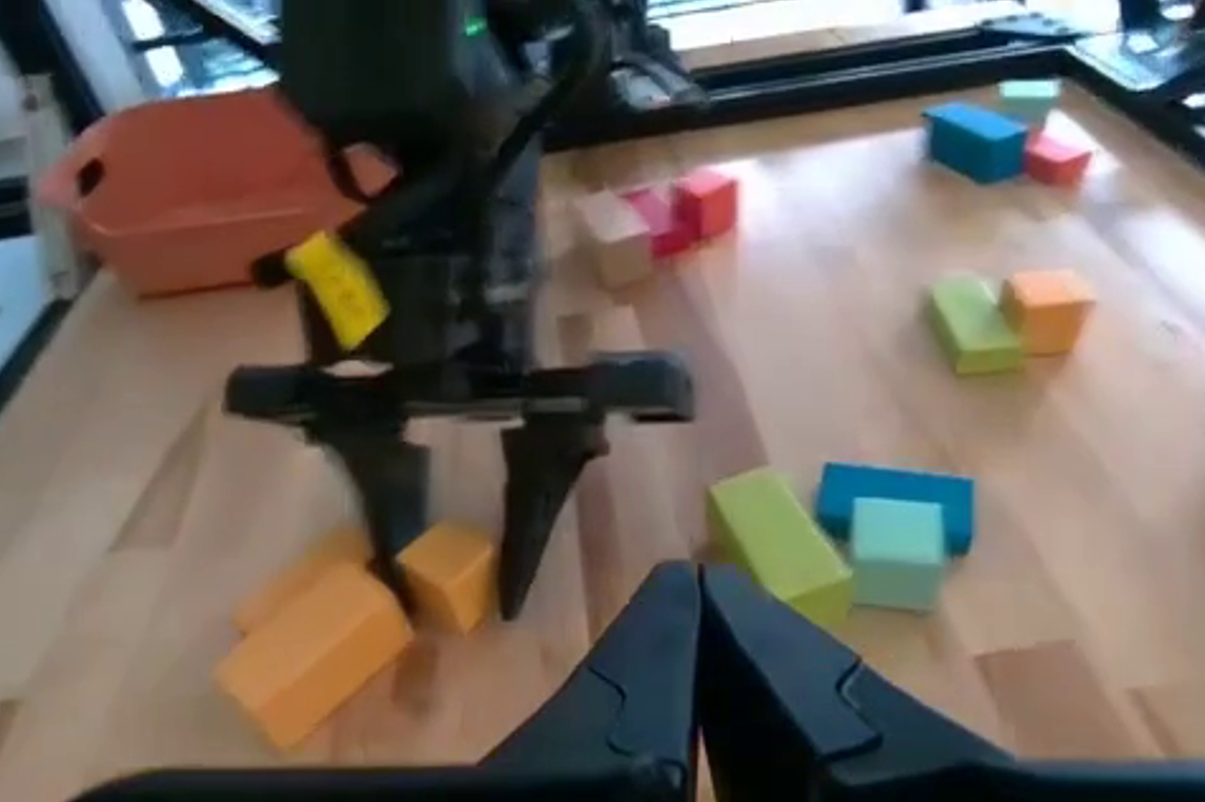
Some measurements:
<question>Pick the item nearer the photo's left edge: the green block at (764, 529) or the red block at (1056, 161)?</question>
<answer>the green block</answer>
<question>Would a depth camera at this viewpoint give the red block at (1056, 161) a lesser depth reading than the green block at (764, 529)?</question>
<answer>no</answer>
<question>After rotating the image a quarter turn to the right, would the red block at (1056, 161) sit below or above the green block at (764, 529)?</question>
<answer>below</answer>
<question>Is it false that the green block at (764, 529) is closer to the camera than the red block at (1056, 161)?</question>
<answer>no</answer>
